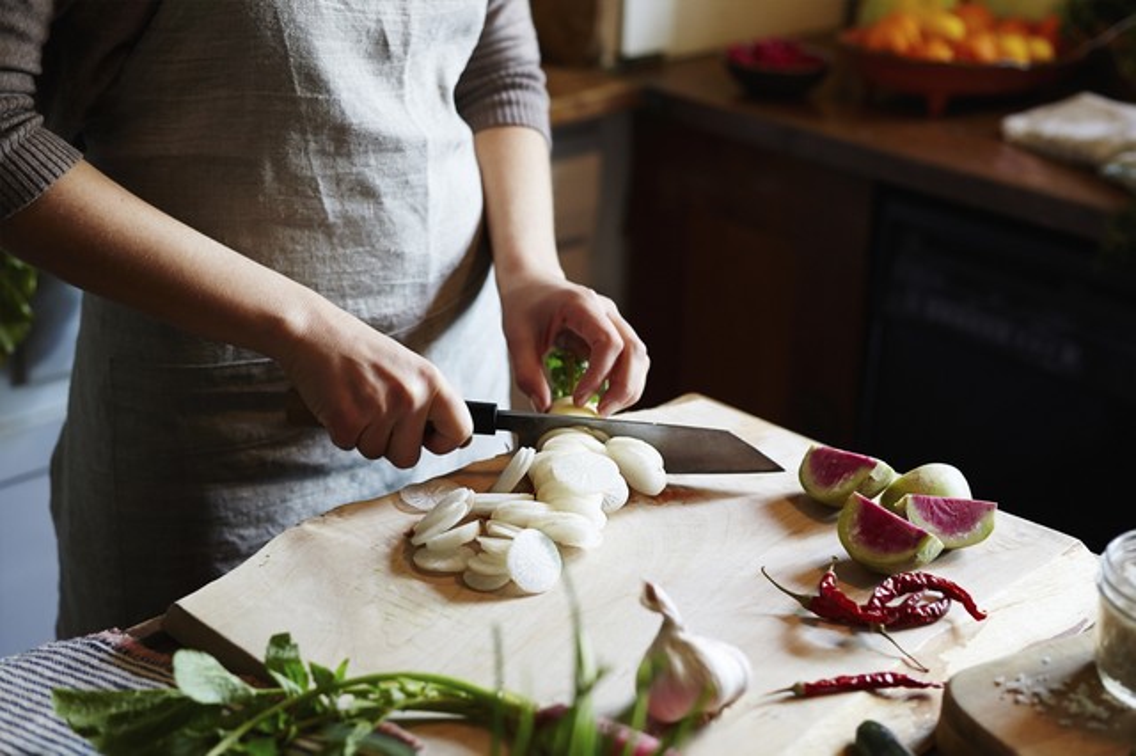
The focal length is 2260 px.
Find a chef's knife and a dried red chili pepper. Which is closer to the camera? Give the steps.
Chef's knife: at (655, 433), depth ≈ 141.4 cm
Dried red chili pepper: at (859, 684), depth ≈ 121.2 cm
Comparison: 121.2 < 141.4
Closer to the camera: dried red chili pepper
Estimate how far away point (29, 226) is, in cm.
132.8
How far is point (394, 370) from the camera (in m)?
1.33
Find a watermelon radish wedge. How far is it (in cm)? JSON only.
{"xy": [883, 538], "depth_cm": 130.8}
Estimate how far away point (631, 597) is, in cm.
128.4
